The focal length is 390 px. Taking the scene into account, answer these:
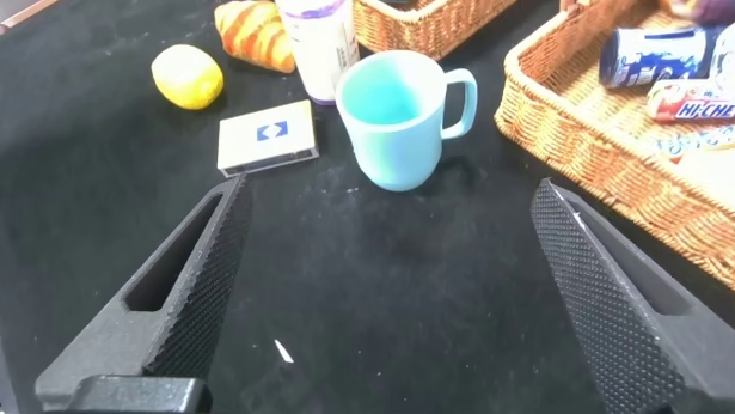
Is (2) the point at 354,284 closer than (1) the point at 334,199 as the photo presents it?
Yes

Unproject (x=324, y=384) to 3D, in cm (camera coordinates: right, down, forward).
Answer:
(-3.1, 12.9, 28.0)

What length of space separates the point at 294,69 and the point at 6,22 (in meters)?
0.531

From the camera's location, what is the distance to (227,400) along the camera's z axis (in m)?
0.284

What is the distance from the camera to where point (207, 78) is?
41.5 cm

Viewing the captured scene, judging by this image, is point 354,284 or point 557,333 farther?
point 354,284

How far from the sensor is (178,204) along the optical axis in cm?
38.0

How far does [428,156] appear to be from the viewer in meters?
0.314

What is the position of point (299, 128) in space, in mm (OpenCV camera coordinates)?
(-67, -77, 383)

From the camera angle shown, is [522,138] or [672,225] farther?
[522,138]

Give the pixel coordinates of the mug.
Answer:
(394, 117)

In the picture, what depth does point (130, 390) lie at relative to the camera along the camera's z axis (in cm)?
5.8

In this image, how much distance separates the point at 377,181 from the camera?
339 millimetres

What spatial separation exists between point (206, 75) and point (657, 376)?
445 millimetres

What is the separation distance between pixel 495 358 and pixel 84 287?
0.358 m

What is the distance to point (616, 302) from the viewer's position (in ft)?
0.284

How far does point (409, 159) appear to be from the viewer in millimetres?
305

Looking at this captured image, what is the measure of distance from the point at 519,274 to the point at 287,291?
185 millimetres
